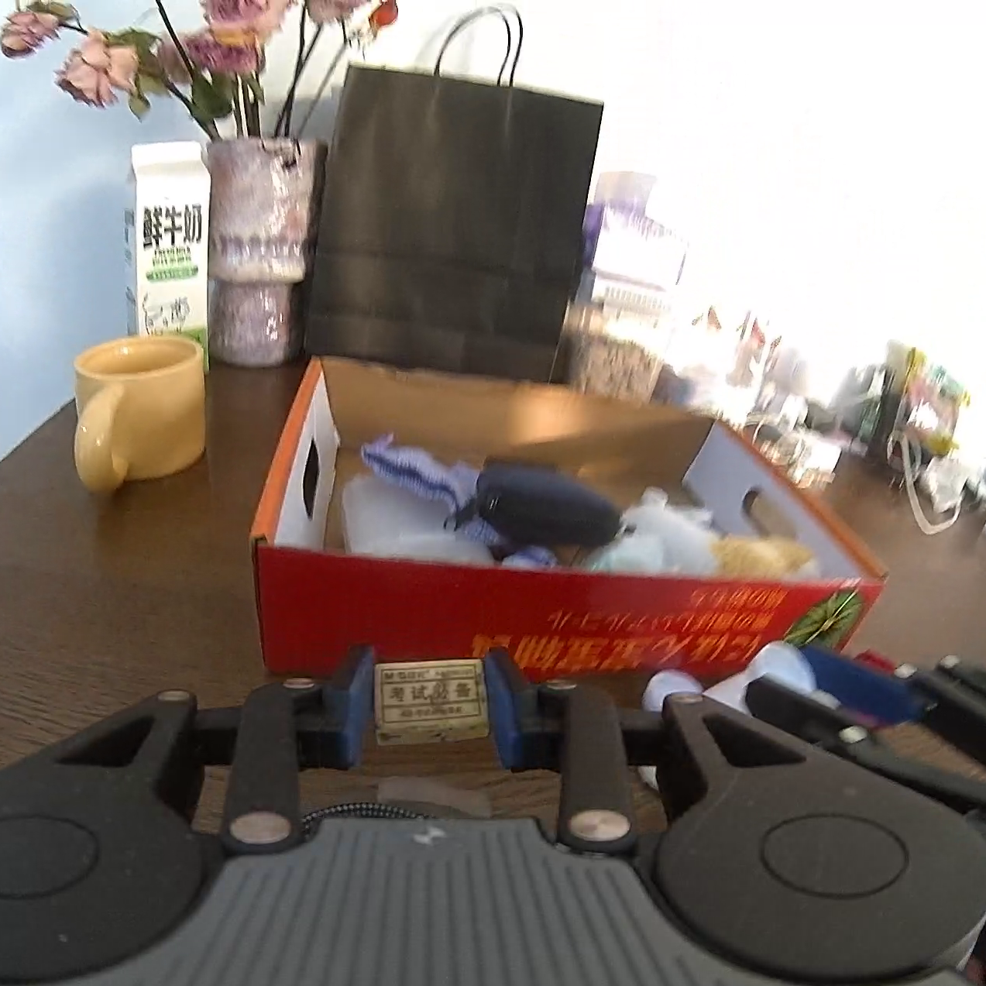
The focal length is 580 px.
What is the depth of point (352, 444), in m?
0.428
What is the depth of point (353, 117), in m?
0.453
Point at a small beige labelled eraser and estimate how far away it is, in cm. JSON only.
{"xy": [430, 698], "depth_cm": 12.8}
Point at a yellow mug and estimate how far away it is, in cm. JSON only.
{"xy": [142, 411], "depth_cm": 33.4}
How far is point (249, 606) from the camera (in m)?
0.280
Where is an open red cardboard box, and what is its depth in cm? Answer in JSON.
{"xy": [560, 613], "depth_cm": 23.0}
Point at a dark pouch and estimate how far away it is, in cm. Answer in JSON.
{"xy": [548, 508], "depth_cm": 27.4}
